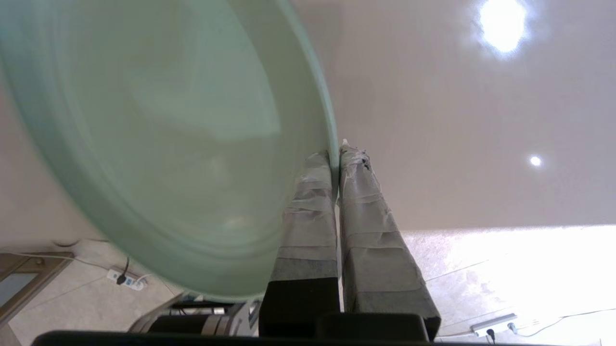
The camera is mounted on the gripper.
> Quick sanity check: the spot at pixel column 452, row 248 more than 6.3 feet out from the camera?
no
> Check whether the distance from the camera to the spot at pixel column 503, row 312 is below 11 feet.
yes
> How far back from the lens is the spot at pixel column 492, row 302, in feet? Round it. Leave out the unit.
5
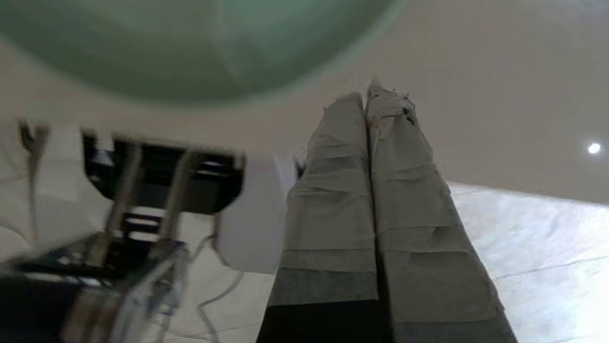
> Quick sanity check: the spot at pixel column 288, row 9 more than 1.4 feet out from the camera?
no
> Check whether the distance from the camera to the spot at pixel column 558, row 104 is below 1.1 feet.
yes
